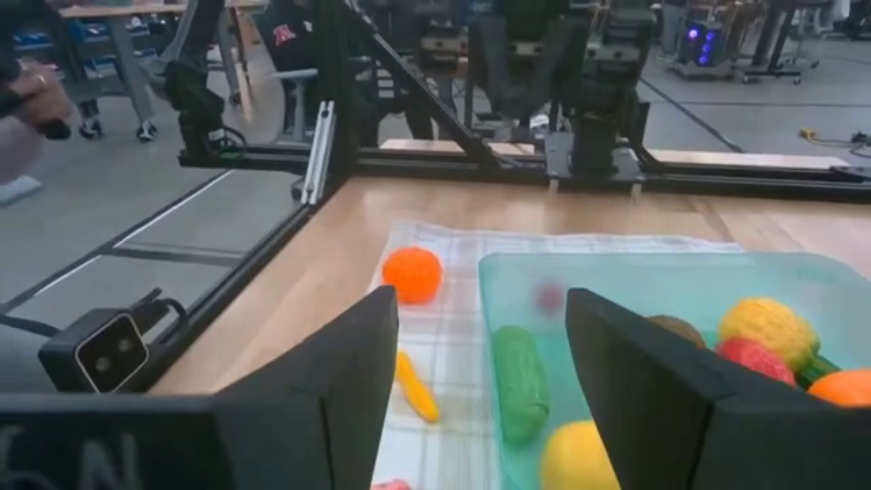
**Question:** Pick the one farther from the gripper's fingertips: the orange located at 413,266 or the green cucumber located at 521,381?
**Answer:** The orange

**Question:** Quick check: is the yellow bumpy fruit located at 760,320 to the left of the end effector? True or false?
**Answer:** False

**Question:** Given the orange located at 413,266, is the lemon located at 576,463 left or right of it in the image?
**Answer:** Right

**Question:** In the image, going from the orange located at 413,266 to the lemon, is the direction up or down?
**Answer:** Down

